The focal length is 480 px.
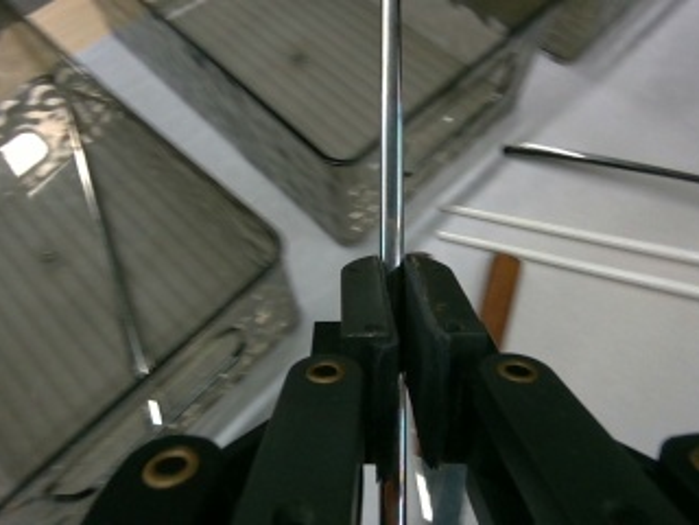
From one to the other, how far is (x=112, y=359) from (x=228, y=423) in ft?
0.222

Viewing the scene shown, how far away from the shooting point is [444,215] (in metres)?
0.264

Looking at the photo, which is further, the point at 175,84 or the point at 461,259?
the point at 175,84

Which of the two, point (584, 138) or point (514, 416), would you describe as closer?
point (514, 416)

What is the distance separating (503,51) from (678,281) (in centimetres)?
14.7

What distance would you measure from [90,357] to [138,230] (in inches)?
2.86

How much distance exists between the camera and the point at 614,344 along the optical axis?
22.9cm

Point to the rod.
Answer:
(392, 132)

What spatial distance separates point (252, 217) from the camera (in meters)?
0.181

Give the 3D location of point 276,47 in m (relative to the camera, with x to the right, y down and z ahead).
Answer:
(-0.050, -0.147, 0.323)

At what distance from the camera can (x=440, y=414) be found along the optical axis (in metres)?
0.076

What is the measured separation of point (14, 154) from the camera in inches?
11.56

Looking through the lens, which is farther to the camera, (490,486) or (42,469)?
(42,469)

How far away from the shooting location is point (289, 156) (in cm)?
22.1

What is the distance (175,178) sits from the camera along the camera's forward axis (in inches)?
9.43

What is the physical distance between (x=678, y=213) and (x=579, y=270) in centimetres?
6.9

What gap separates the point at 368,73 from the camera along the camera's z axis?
1.014 feet

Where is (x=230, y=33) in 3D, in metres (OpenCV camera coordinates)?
(-0.083, -0.160, 0.331)
